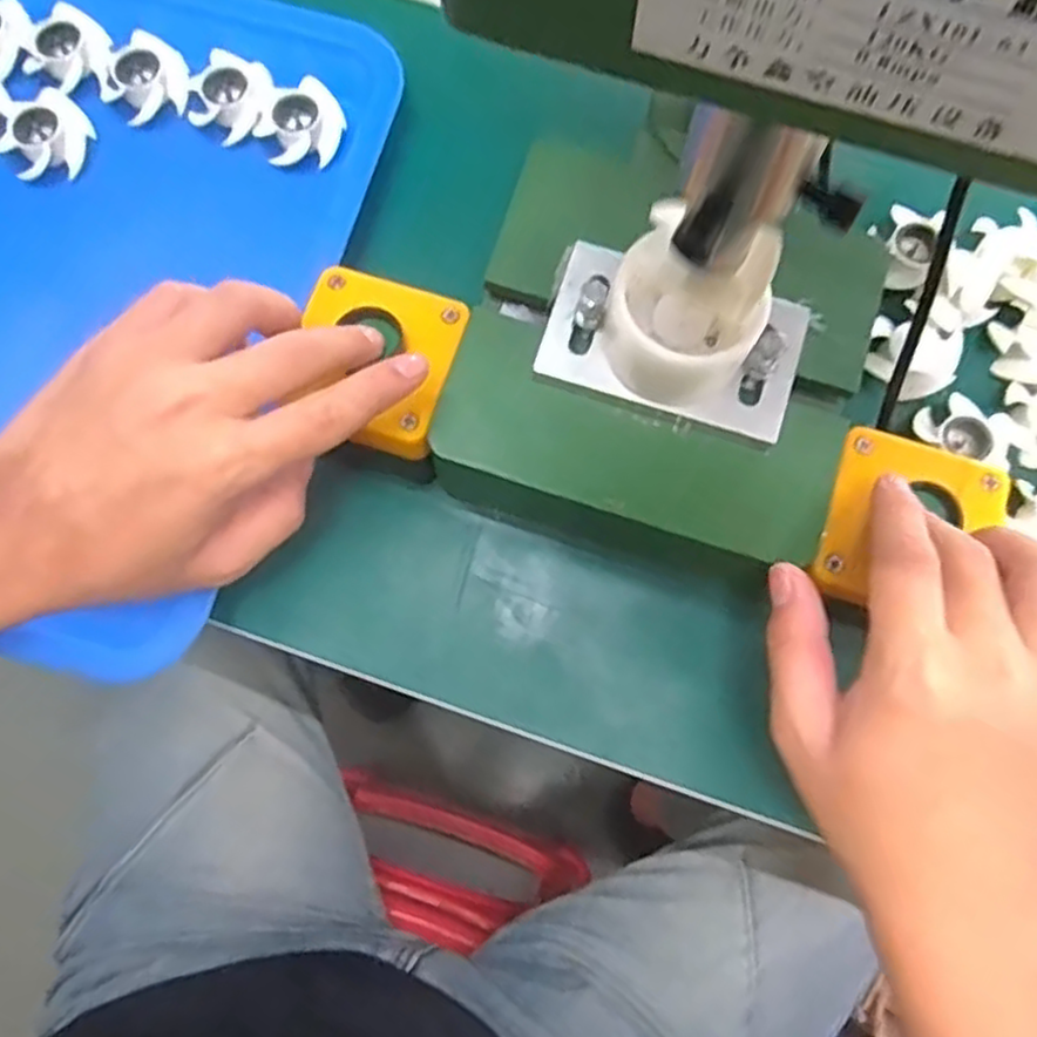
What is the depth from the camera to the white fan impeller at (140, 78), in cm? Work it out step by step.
Opposite edges: (140, 29), (140, 127)
Real size across the view: about 5.0 cm
Size in the image = 127 - 29 = 98 px
Focal length: about 830 px
Depth = focal length * real size / size in the image = 830 * 5.0 / 98 = 42.3 cm
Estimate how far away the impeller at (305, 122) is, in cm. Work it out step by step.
Opposite edges: (254, 127), (347, 127)
Real size across the view: about 4.7 cm
Size in the image = 347 - 254 = 93 px
Depth = focal length * real size / size in the image = 830 * 4.7 / 93 = 41.9 cm
